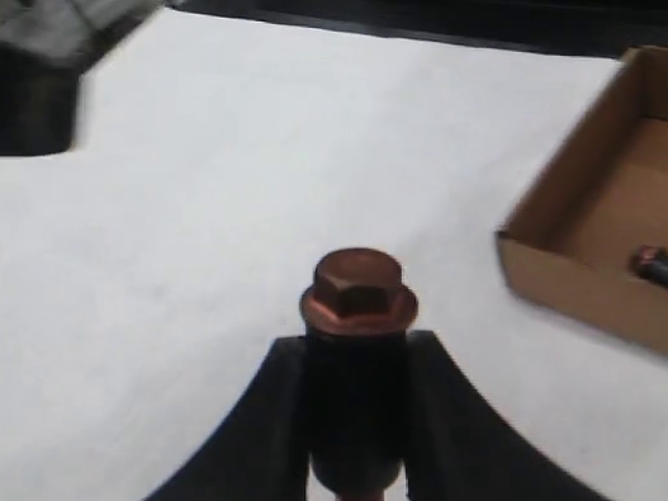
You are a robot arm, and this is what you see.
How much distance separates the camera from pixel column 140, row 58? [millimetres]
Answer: Maybe 734mm.
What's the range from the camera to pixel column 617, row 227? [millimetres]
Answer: It's 360mm away.
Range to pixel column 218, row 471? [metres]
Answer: Its depth is about 0.082m.
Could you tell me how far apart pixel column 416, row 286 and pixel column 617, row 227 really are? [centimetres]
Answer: The distance is about 12.2cm.
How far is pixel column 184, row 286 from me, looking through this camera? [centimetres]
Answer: About 44.3cm from the camera.
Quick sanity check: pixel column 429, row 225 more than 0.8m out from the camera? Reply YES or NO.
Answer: NO
